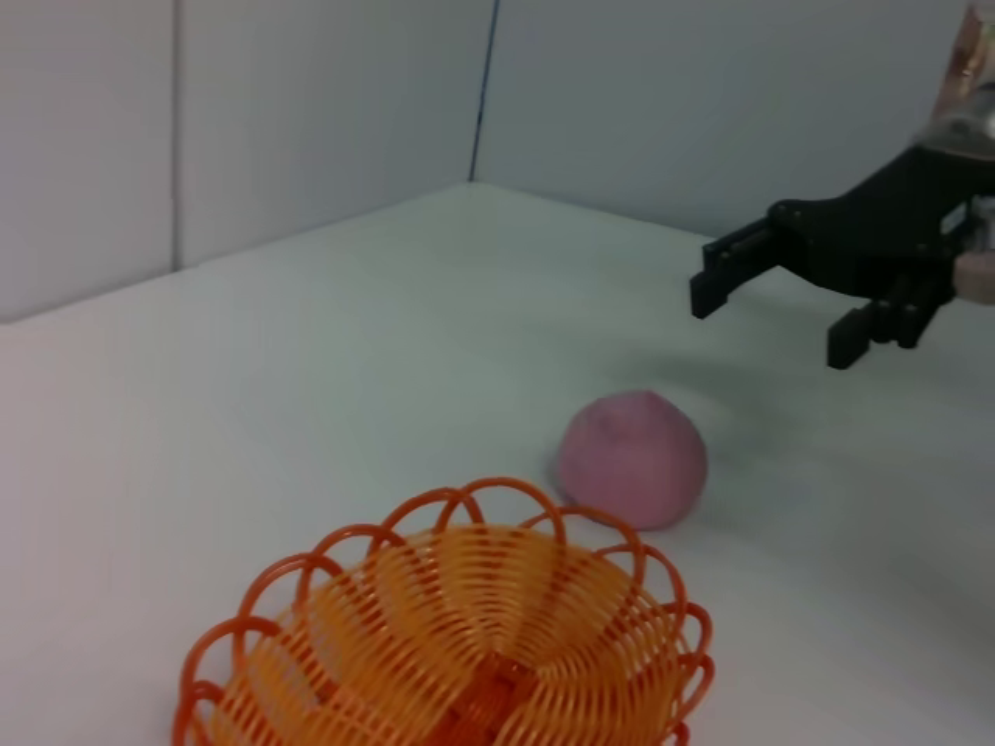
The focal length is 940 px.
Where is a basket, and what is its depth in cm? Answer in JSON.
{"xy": [478, 633], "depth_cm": 30.7}
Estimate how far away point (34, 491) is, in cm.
36.4
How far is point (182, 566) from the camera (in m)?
0.336
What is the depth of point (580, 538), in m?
0.379
